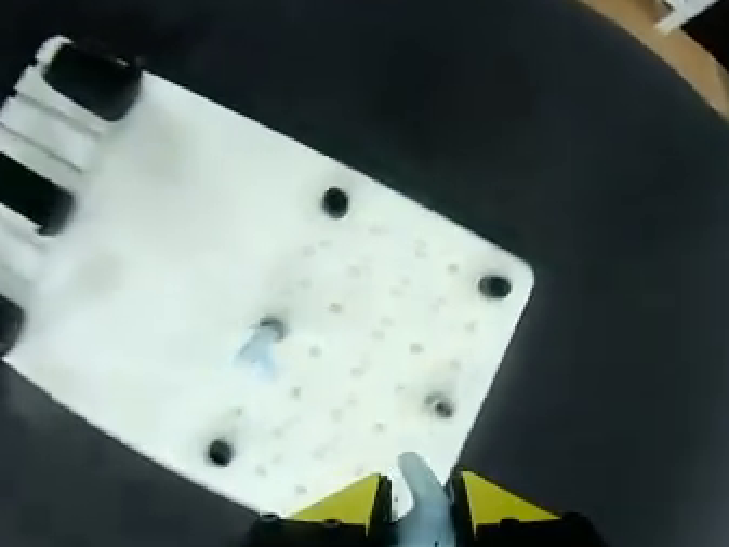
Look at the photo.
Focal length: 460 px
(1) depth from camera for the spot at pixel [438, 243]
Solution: 20.3 cm.
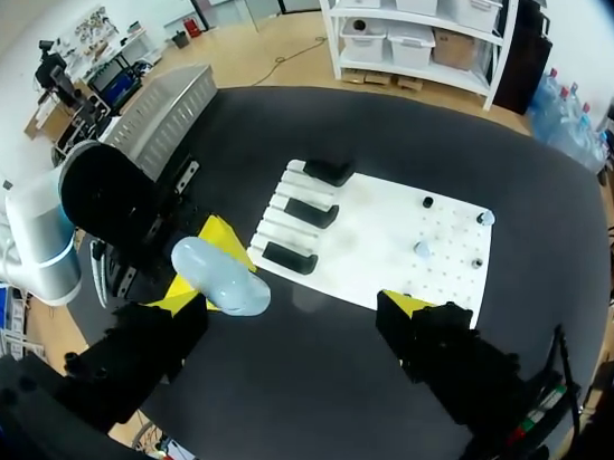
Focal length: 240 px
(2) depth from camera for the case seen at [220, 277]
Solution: 11.0 cm.
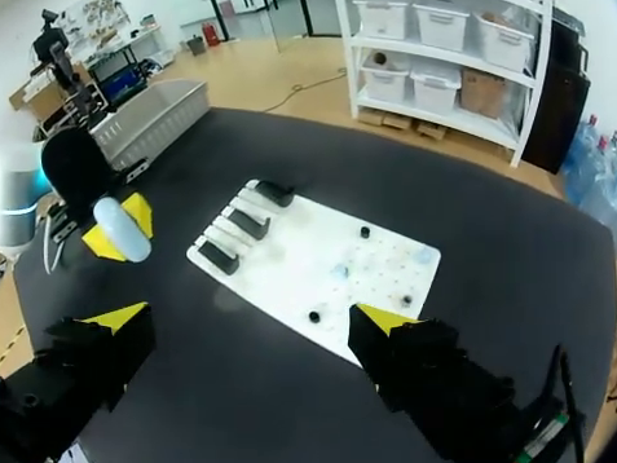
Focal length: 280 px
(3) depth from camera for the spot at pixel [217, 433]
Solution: 22.1 cm.
